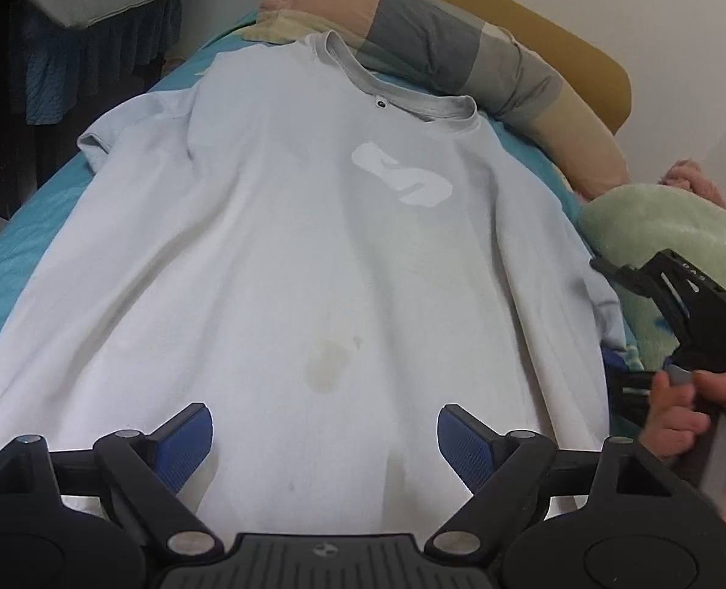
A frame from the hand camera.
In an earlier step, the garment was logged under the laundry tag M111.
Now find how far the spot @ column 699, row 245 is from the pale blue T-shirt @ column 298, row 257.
431 mm
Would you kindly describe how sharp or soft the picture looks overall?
Slightly soft and a bit grainy.
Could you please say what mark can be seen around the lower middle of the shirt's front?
There is a faint brownish stain there.
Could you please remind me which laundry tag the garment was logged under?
The garment was logged under the laundry tag M111.
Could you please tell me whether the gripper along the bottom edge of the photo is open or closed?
It is open.
